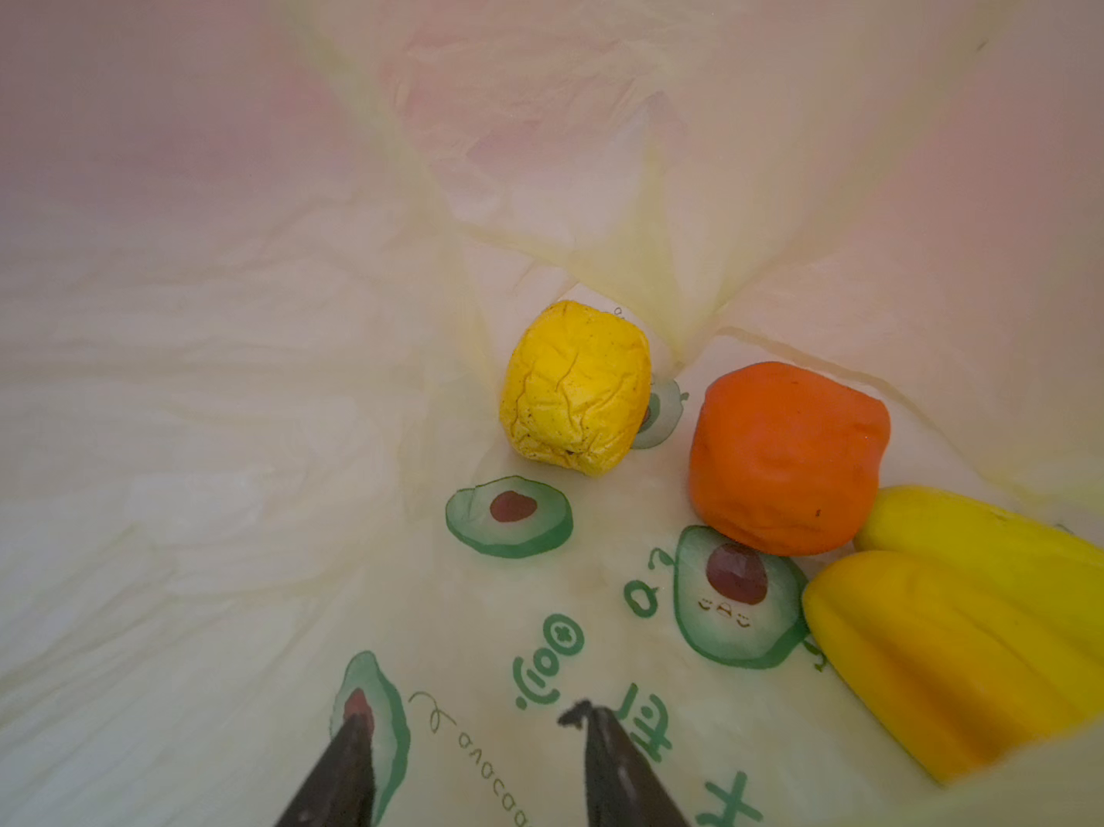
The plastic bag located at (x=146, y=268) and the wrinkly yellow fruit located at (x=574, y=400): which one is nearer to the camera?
the wrinkly yellow fruit
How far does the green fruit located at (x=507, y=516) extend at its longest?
5.6 centimeters
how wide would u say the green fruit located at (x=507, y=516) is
3.8 centimeters
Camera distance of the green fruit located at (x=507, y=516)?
23.8 centimeters
